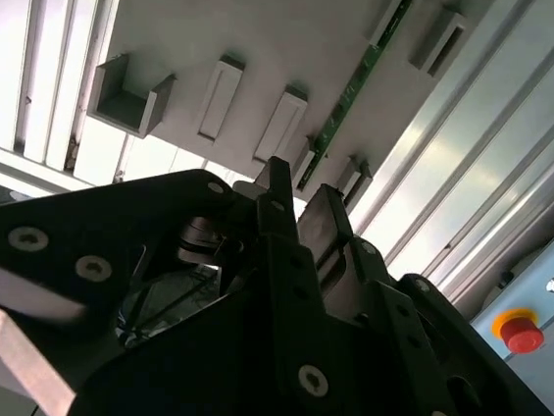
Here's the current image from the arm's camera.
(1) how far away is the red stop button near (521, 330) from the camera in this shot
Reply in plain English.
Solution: The camera is 306 mm from the red stop button near (521, 330).
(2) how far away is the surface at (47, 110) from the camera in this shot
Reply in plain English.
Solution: The camera is 288 mm from the surface at (47, 110).
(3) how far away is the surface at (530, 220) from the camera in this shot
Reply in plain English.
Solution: The camera is 322 mm from the surface at (530, 220).
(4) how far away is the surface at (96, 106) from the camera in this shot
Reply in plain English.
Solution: The camera is 239 mm from the surface at (96, 106).
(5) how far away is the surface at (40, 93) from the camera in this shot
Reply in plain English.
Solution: The camera is 282 mm from the surface at (40, 93).
